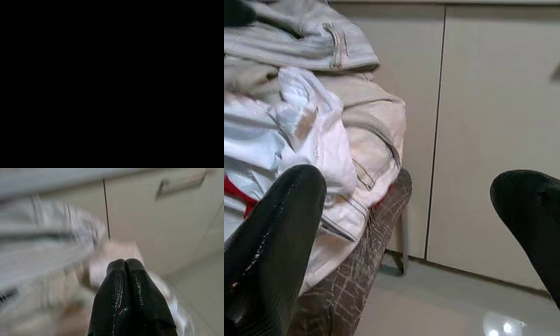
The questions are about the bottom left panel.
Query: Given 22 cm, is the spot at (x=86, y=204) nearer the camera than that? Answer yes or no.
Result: No
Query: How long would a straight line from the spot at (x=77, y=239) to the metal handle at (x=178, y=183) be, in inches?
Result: About 16.5 in
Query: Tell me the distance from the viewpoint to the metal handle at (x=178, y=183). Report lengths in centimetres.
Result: About 45.1 cm
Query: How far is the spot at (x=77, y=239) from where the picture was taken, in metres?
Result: About 0.190 m
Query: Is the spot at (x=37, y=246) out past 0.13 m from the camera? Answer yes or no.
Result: Yes
